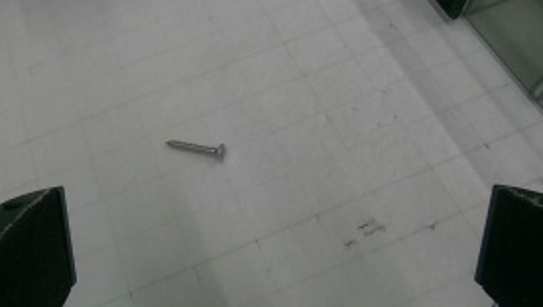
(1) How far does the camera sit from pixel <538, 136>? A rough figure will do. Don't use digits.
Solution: Seven inches.
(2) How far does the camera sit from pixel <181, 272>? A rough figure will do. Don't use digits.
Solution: Six inches.
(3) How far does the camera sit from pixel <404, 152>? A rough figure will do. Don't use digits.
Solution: Seven inches.
